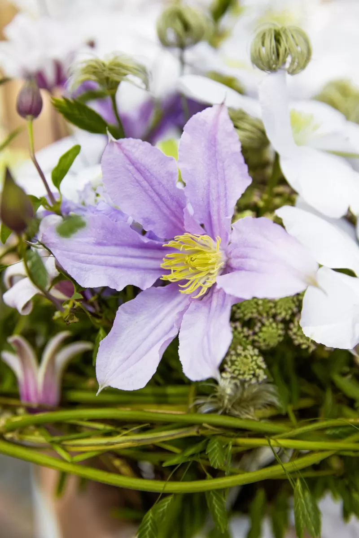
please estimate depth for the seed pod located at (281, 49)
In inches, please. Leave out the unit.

8.0

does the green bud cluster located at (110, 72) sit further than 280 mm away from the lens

no

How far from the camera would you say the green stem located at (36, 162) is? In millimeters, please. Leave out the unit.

200

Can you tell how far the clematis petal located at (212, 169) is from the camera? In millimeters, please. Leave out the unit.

192

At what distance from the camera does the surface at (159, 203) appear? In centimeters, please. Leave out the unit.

20.2

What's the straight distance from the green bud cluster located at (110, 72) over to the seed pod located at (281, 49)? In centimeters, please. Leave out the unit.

6.0

